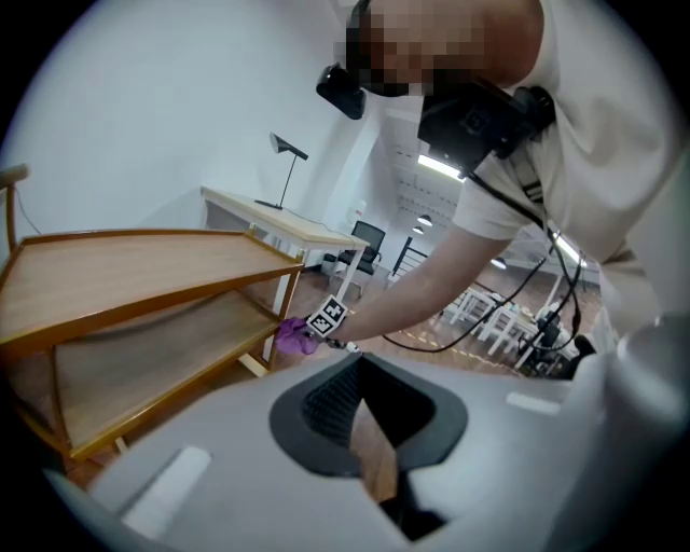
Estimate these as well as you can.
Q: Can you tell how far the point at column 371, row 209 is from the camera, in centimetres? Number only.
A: 369
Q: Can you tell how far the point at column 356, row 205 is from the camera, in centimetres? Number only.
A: 234
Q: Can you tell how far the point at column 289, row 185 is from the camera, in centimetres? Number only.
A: 140
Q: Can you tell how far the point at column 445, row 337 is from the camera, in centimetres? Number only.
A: 180
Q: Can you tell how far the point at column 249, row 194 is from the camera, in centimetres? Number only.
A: 109
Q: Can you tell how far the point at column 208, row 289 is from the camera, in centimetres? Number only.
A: 20
